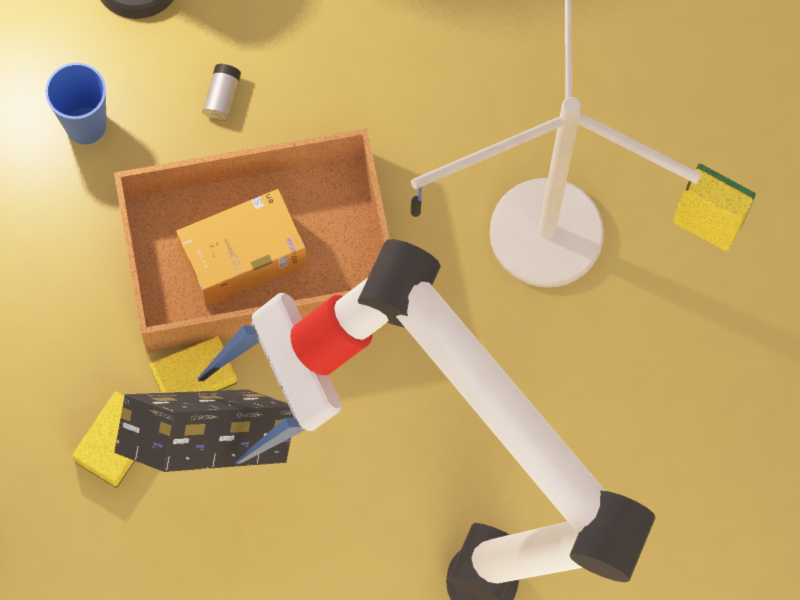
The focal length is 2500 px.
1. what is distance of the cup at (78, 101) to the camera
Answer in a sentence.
The cup at (78, 101) sits 2.99 m from the camera.
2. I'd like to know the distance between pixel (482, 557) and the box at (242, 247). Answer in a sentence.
In the real scene, pixel (482, 557) and the box at (242, 247) are separated by 0.48 m, point to point.
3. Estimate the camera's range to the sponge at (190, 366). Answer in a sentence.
In this image, the depth of the sponge at (190, 366) is roughly 2.89 m.
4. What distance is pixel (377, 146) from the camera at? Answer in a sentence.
The z-distance from the camera to pixel (377, 146) is 3.00 m.
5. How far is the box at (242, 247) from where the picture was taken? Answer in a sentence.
The box at (242, 247) has a depth from the camera of 2.89 m.
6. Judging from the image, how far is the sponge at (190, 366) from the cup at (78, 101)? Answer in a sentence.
The direct distance between the sponge at (190, 366) and the cup at (78, 101) works out to 0.36 m.
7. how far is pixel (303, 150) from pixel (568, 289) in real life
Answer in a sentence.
Taking depth into account, pixel (568, 289) and pixel (303, 150) are 0.35 m apart.
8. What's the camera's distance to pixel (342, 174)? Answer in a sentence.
Measured from the camera, pixel (342, 174) is 2.99 m away.
